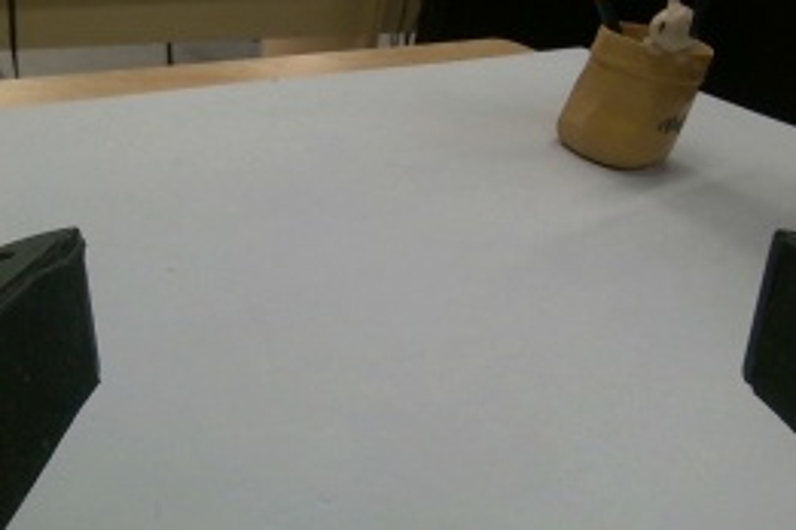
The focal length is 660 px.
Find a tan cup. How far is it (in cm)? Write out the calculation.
Pixel: (632, 98)
Endpoints: (603, 162), (652, 50)
Size in the image = sqrt((652 - 603)^2 + (162 - 50)^2) = 122 px
Real size ≈ 7.2 cm
Depth = focal length * real size / size in the image = 660 * 7.2 / 122 = 39.0 cm
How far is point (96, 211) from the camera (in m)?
0.291
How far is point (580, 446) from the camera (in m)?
0.217
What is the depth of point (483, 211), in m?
0.348
